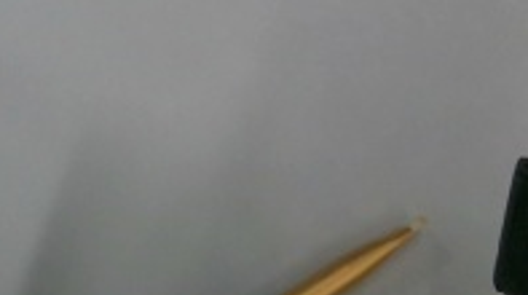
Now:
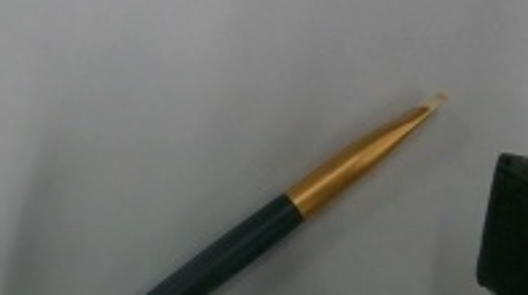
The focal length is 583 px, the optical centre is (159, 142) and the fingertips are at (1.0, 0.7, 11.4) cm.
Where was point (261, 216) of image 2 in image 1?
out of view
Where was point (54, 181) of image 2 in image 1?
[60, 263]
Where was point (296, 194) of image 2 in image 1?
out of view
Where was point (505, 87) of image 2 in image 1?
[479, 215]
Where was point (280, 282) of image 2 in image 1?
out of view
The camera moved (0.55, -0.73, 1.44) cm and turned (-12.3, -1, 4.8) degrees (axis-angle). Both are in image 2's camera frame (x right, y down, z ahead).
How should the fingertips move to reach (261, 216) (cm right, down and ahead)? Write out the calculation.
Match in image 1: out of view, so can't triangulate
Depth ≈ 12.6 cm
Right of the camera = (x - centre x) · depth / focal length = (261 - 159) · 12.6 / 583 = 2.2 cm
Down from the camera = (y - centre y) · depth / focal length = (216 - 142) · 12.6 / 583 = 1.6 cm
Offset = (right, down, depth) - fingertips = (2.2, 1.6, 12.6) - (1.0, 0.7, 11.4) = (1.2, 0.9, 1.2) cm
Would the fingertips close on that exact spot? maybe
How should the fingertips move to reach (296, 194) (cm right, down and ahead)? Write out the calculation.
Match in image 1: out of view, so can't triangulate
Depth ≈ 12.5 cm
Right of the camera = (x - centre x) · depth / focal length = (296 - 159) · 12.5 / 583 = 2.9 cm
Down from the camera = (y - centre y) · depth / focal length = (194 - 142) · 12.5 / 583 = 1.1 cm
Offset = (right, down, depth) - fingertips = (2.9, 1.1, 12.5) - (1.0, 0.7, 11.4) = (1.9, 0.4, 1.1) cm
Would the fingertips close on that exact spot? maybe
